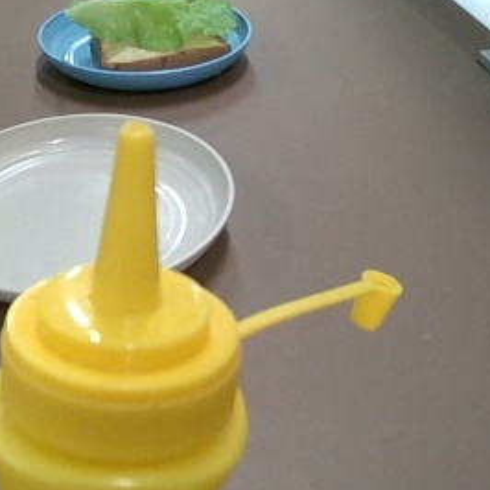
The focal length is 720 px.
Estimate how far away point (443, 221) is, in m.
0.456
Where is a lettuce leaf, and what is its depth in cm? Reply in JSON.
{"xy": [159, 21], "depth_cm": 63.7}
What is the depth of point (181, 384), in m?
0.100
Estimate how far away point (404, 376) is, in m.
0.354
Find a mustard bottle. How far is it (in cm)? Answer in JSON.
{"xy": [111, 417], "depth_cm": 9.7}
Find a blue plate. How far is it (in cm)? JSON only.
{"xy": [65, 39], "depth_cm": 67.5}
